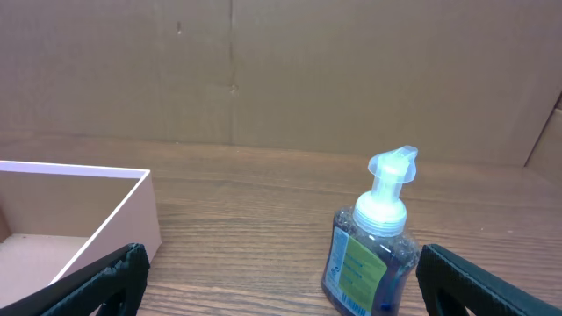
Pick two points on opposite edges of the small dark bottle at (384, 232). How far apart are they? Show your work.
Actual span ≈ 6.8 cm
Endpoints: (334, 222), (414, 238)
Apparent span = √((414 − 334)² + (238 − 222)²) = 82 px
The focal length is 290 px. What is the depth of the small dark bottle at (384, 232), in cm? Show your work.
Depth = focal length × actual span / apparent span = 290 × 6.8 / 82 = 24.0 cm
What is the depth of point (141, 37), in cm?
53.6
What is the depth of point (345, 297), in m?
0.271
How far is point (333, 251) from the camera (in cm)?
27.3
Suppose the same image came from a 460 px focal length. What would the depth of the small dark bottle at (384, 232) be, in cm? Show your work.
Depth = focal length × actual span / apparent span = 460 × 6.8 / 82 = 38.1 cm
